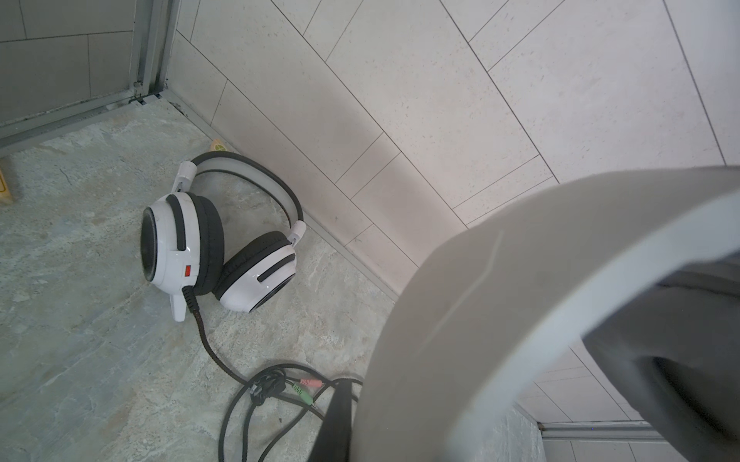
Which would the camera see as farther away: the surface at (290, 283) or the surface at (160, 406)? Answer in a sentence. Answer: The surface at (290, 283) is more distant.
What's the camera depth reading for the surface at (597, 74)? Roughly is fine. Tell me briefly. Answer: Looks like 28 cm.
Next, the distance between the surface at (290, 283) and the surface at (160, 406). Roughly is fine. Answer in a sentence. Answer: The distance is about 19 cm.
